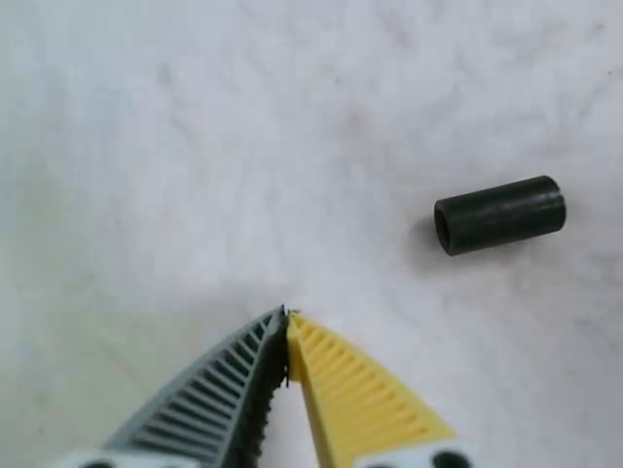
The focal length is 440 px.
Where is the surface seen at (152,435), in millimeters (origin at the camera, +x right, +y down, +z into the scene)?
(-29, 36, 80)

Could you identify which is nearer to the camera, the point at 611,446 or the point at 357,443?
the point at 357,443

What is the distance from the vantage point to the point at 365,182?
0.493 feet

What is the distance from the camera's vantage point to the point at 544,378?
13.4 cm

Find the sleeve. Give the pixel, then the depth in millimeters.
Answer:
(498, 215), 131 millimeters

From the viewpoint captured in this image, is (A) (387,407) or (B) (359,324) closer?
(A) (387,407)

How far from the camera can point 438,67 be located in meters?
0.16

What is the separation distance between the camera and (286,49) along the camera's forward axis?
0.533 ft

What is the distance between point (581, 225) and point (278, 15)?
129 millimetres

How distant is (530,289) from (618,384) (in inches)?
1.46

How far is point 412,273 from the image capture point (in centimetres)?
14.3

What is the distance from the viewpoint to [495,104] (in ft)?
0.50

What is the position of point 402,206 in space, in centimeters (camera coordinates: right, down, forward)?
(3.0, -1.0, 14.8)

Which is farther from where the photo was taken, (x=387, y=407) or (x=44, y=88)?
(x=44, y=88)

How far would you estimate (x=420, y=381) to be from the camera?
13.6cm

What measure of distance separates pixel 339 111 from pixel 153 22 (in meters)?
0.08

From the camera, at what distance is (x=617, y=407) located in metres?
0.13

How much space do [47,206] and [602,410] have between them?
0.19 metres
